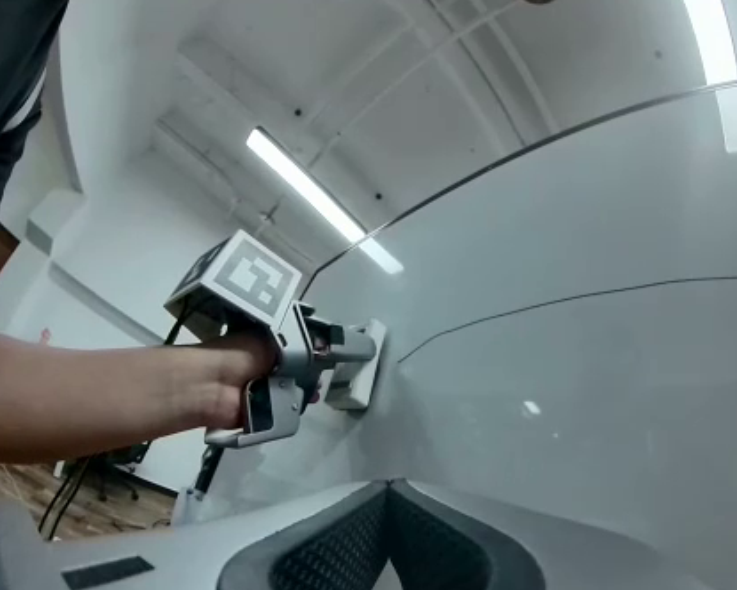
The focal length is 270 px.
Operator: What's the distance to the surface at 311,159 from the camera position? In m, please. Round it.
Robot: I'd estimate 2.47 m.
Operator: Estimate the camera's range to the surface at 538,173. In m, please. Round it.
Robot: Estimated at 0.35 m.
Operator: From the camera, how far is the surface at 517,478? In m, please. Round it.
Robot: 0.13 m from the camera.
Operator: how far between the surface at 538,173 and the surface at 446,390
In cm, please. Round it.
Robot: roughly 35 cm
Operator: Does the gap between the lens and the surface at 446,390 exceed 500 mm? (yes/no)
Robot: No
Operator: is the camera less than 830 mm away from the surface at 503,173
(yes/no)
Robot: Yes
